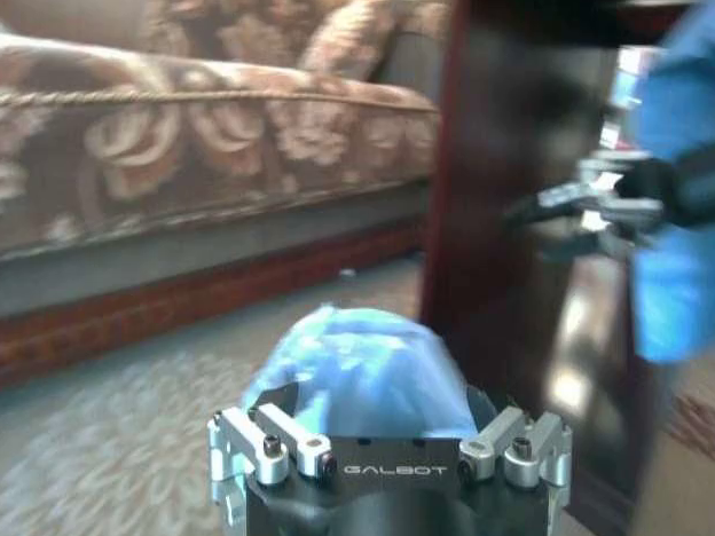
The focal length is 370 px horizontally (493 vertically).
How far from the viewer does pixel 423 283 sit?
0.78 metres

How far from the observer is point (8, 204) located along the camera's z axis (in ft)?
1.64

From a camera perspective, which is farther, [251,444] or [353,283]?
[353,283]

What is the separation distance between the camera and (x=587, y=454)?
0.58 meters

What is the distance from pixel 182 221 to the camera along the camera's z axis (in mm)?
671

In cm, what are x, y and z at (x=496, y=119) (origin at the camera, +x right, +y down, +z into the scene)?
(29.9, -23.8, 79.4)

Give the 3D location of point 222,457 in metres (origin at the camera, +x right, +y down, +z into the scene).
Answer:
(-0.055, 0.058, 0.153)

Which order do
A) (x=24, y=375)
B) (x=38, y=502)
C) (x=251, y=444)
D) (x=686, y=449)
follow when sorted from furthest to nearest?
(x=686, y=449) → (x=24, y=375) → (x=38, y=502) → (x=251, y=444)

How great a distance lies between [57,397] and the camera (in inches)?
28.18

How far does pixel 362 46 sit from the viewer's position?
1282 millimetres

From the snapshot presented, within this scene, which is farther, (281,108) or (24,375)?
(281,108)

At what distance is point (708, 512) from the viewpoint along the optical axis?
0.63 m

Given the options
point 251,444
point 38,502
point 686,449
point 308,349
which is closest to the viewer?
point 251,444

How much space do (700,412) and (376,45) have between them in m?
1.20

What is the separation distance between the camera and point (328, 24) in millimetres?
1462

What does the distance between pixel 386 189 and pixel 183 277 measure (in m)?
0.62

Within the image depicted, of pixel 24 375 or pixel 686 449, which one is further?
pixel 686 449

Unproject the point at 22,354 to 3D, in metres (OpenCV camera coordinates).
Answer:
(-0.540, 0.105, 0.608)

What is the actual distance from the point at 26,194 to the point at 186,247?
0.920 feet

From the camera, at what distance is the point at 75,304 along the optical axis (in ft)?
2.15

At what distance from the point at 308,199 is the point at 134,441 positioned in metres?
0.49

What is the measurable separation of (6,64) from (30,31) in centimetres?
86.2

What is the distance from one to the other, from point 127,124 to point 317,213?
0.48 metres
